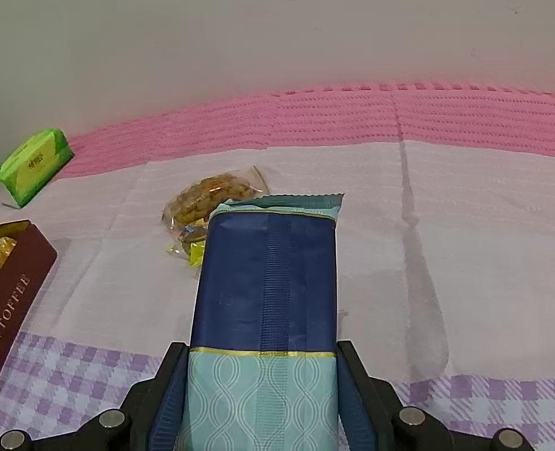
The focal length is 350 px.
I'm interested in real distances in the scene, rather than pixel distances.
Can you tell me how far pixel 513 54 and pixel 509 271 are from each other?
35.2 cm

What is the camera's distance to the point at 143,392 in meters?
0.083

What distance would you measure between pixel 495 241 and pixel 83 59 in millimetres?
604

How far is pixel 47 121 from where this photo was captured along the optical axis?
1.810 feet

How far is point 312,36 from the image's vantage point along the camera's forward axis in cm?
41.6

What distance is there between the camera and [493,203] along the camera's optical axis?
254 millimetres

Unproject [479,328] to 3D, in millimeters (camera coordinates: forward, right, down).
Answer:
(181, 124, 59)

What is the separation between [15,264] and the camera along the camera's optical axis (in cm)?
26.4

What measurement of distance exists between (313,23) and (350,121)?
0.498 feet

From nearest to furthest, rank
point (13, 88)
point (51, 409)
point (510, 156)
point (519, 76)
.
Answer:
point (51, 409) → point (510, 156) → point (519, 76) → point (13, 88)

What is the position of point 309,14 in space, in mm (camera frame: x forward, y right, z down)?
(394, 44, -276)

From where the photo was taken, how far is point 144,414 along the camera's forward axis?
7.2cm

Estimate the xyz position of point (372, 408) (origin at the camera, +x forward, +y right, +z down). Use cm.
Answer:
(7.6, 2.5, 4.5)

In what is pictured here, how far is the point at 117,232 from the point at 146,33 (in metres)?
0.311

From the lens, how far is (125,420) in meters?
0.068

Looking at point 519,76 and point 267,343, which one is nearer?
point 267,343

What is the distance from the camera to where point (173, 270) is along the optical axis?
0.269 metres

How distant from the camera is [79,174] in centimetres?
45.3

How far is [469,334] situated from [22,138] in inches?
31.97

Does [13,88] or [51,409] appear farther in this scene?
[13,88]

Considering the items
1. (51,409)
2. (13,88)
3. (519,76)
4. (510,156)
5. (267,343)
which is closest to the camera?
(267,343)

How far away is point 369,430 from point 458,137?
1.122ft

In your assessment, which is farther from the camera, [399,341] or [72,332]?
[72,332]
